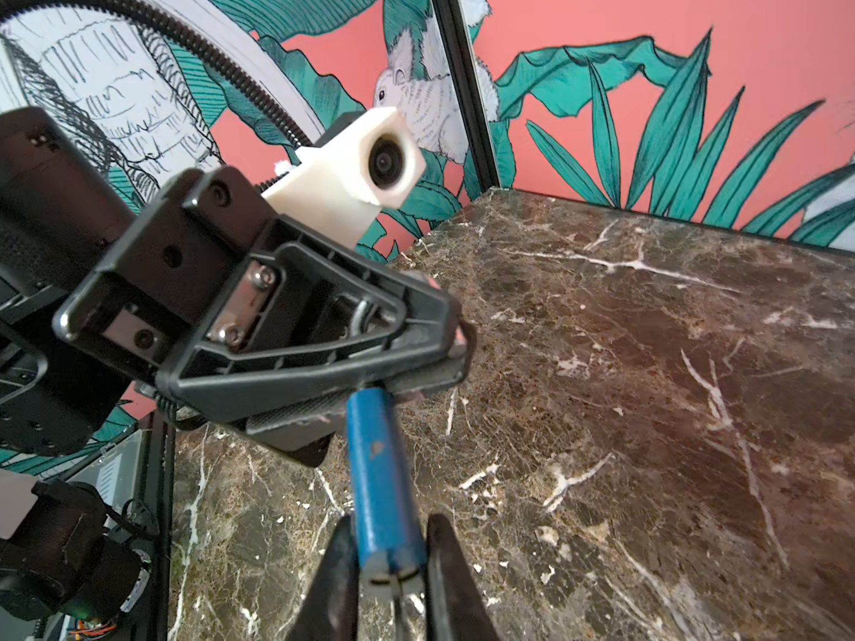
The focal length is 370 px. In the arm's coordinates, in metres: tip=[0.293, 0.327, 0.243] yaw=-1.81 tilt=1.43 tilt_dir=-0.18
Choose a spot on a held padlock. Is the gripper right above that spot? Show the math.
Held padlock: at (382, 484)
Going straight down, the gripper lands at: (384, 534)
Error right in the image ≈ 0.009 m
Error up in the image ≈ -0.002 m
Image right, in the arm's axes = (cos(yaw), sin(yaw)) = (cos(-1.81), sin(-1.81)) = (-0.237, -0.972)
Image up, in the arm's axes = (-sin(yaw), cos(yaw)) = (0.972, -0.237)
Move = error right · image right + error up · image up = 0.009 · (-0.237, -0.972) + (-0.002) · (0.972, -0.237) = (-0.004, -0.008) m
Goal = tip + move = (0.293, 0.327) + (-0.004, -0.008) = (0.289, 0.319) m
Length of the move = √((-0.004)² + (-0.008)²) = 0.009 m
Lined up (within 0.02 m)? 0.009 < 0.02, so yes
